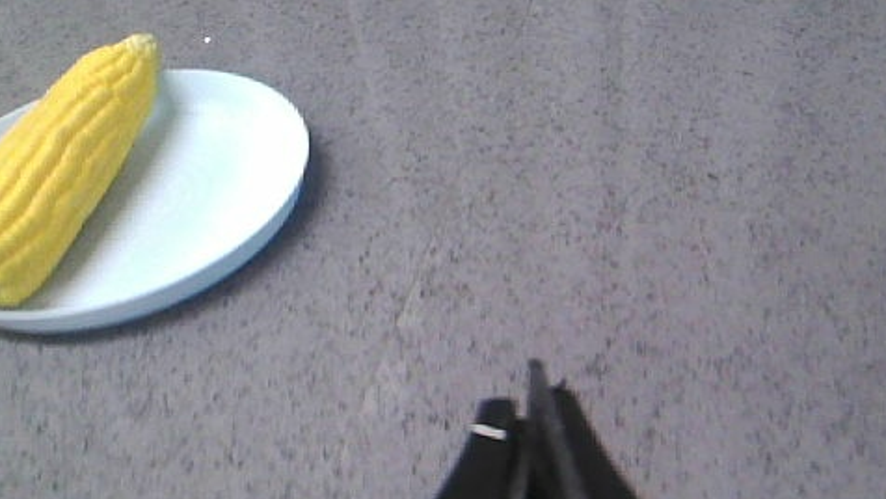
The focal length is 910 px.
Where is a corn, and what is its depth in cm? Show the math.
Position in the image: (43, 172)
Endpoints: (8, 132), (95, 207)
Size in pixels = √((95 - 8)² + (207 - 132)²) = 115 px
Actual size ≈ 4.9 cm
Distance = focal length × actual size / size in pixels = 910 × 4.9 / 115 = 38.8 cm
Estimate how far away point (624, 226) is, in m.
0.416
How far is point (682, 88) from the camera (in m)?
0.499
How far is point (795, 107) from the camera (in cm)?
47.9
